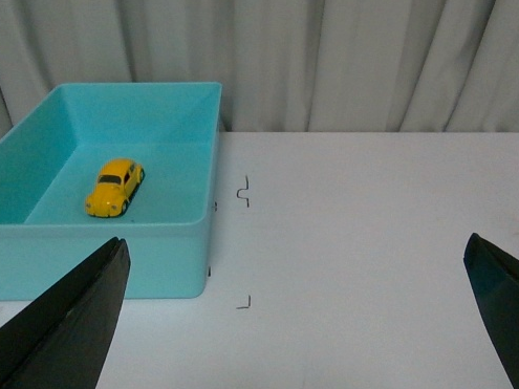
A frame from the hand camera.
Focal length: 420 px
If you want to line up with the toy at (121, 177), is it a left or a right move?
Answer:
left
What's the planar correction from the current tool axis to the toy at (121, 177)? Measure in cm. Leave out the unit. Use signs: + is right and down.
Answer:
-16.2, 20.0
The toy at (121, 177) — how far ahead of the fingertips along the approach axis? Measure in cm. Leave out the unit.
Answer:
33.2
